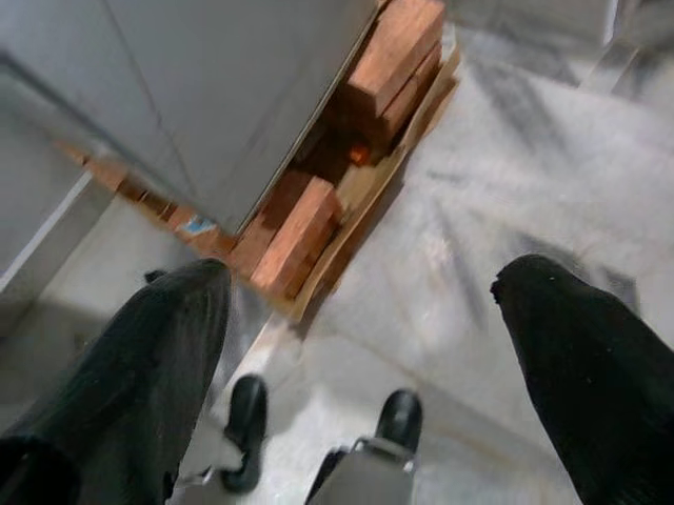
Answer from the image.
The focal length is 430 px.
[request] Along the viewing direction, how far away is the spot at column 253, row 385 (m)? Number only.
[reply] 0.715
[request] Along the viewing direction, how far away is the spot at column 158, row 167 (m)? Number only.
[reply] 0.431
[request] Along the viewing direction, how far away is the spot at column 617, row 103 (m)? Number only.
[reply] 0.769
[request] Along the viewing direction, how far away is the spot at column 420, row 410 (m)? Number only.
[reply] 0.669
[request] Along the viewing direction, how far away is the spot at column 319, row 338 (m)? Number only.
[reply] 0.736
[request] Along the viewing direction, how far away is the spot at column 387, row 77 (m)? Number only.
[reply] 0.655
